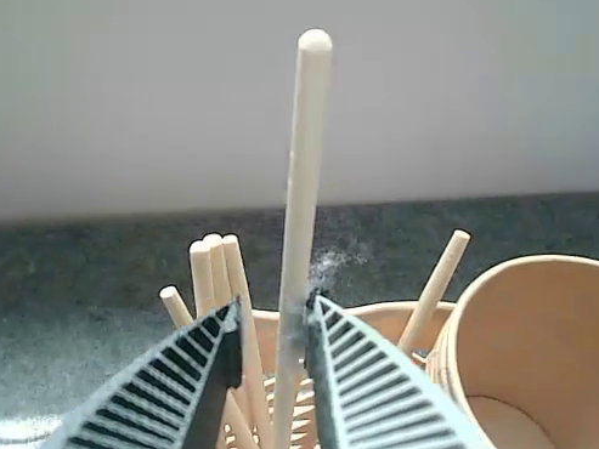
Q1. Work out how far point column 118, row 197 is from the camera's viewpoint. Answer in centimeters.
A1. 37.7

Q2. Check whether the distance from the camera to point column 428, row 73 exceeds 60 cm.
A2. No

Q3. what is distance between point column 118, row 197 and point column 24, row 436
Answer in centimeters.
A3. 16.3

